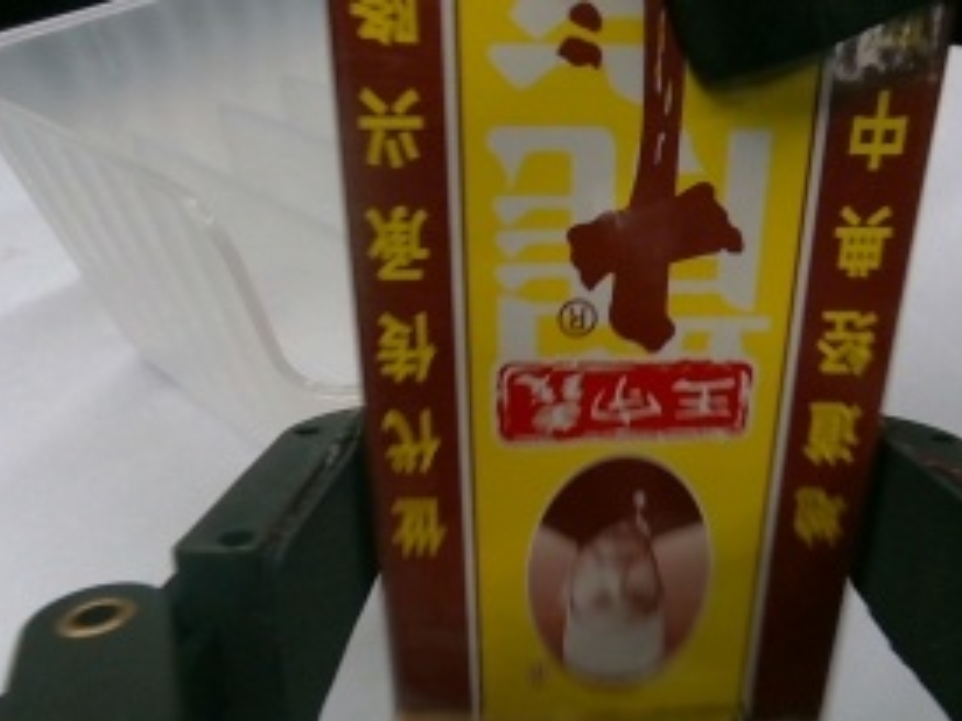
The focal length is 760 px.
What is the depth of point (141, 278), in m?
0.185
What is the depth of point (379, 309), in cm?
7.4
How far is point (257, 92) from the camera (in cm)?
24.8
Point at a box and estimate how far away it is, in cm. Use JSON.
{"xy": [634, 232], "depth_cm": 7.3}
